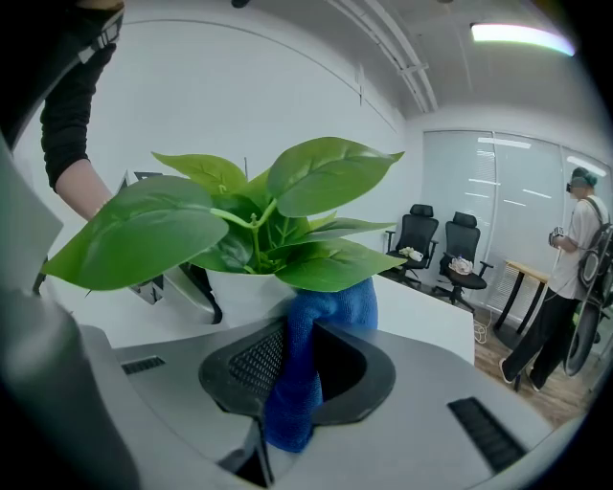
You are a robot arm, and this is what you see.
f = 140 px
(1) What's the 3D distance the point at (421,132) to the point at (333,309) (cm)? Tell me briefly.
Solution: Looks like 287 centimetres.
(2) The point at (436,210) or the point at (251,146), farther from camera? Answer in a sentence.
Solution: That's the point at (436,210).
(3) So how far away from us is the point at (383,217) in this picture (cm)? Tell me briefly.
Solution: Depth: 168 centimetres.
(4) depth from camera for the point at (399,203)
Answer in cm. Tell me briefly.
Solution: About 191 centimetres.
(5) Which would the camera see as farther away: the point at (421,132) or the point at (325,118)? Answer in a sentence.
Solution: The point at (421,132) is more distant.
